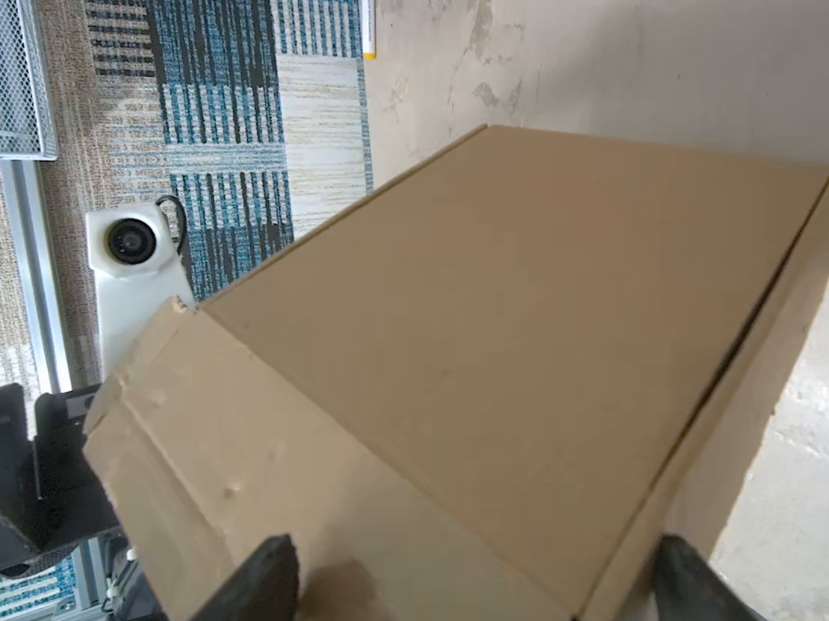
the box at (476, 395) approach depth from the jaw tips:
32 mm
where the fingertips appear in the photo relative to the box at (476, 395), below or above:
Below
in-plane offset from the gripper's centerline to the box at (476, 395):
Right 3 mm and up 12 mm
